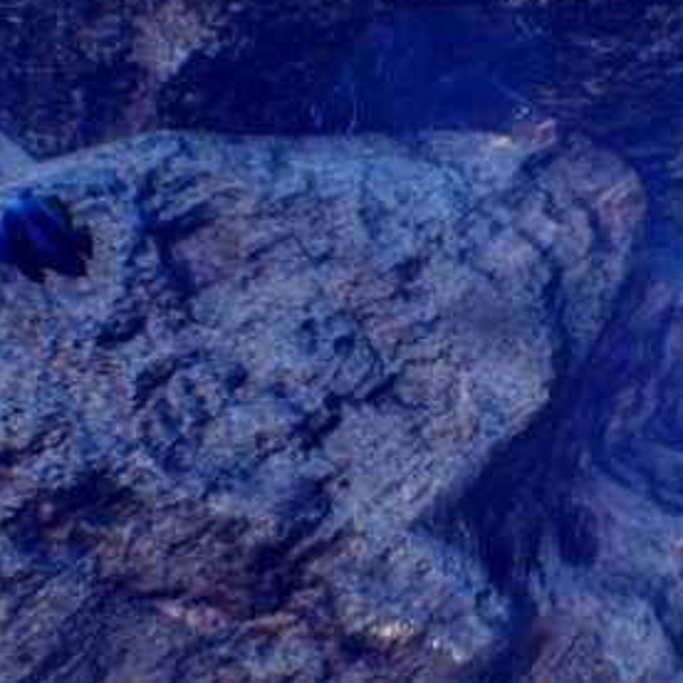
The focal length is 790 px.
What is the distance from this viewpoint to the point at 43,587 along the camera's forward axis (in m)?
3.73

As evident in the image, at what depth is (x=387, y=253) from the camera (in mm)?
4334

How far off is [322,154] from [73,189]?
1470mm

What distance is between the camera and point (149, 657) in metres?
4.01

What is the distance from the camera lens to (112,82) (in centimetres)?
408

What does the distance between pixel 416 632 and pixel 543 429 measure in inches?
52.9

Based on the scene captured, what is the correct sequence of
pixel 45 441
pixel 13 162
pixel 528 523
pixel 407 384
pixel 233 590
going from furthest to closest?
pixel 13 162 > pixel 528 523 > pixel 407 384 > pixel 233 590 > pixel 45 441

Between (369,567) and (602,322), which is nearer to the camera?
(369,567)

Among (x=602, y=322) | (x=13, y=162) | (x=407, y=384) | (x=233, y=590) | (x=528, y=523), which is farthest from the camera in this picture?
(x=13, y=162)

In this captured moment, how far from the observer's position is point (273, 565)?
152 inches

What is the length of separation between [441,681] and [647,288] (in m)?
3.14

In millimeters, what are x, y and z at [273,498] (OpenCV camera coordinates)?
(-305, 758, 3781)

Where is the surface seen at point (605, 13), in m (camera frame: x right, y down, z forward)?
(1.36, -1.66, 4.04)

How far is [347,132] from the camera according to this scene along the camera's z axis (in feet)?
15.6

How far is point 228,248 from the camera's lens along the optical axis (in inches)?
158

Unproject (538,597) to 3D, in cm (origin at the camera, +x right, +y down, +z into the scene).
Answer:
(109, 141, 415)

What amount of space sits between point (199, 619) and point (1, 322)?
1.67 meters

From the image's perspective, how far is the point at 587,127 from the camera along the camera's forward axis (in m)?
5.00

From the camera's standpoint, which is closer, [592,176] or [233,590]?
[233,590]

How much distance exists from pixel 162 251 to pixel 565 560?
112 inches

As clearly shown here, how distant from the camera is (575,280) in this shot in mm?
4756

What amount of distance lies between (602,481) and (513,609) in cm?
157
